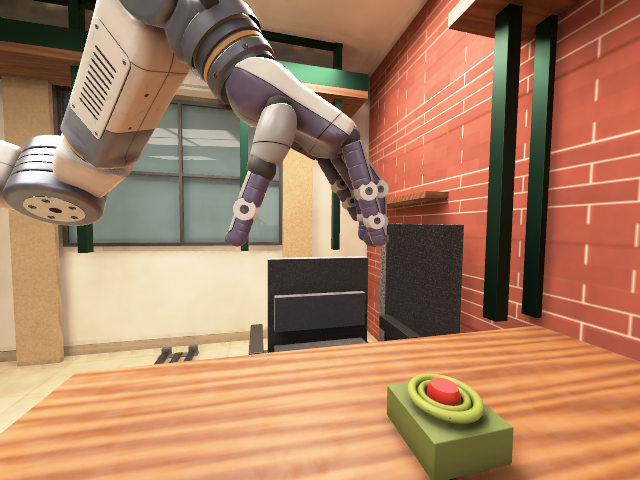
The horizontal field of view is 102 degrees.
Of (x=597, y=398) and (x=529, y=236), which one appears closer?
(x=597, y=398)

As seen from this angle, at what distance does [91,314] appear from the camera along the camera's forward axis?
2.211 metres

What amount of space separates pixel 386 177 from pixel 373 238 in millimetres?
2253

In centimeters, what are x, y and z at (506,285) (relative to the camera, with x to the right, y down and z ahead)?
(72.4, 17.7, 100.7)

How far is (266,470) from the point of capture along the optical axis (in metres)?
0.387

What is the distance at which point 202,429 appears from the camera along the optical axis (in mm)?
464

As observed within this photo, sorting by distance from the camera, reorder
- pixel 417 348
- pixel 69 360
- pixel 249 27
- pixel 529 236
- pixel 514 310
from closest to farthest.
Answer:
pixel 249 27 → pixel 417 348 → pixel 529 236 → pixel 514 310 → pixel 69 360

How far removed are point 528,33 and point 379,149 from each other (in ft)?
4.630

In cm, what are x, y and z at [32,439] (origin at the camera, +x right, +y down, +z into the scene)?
(-48.7, 33.8, 43.9)

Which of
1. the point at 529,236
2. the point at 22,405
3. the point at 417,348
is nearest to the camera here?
the point at 417,348

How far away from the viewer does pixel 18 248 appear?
1966 mm

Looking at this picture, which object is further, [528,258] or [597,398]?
[528,258]

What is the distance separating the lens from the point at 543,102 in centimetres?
101.9

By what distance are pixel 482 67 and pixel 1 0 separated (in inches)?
124.40

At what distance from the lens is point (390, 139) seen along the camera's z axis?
226.0 centimetres

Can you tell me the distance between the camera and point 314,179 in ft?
8.501

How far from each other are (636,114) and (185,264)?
2.759 meters

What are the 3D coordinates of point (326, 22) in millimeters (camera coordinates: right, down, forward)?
(49, -1641, 1958)

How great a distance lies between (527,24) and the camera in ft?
3.414

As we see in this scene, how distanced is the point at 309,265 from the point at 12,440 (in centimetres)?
95.6

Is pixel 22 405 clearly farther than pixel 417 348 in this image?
Yes

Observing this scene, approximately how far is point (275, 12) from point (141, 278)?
7.797 feet

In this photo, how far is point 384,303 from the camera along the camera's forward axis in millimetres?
1275
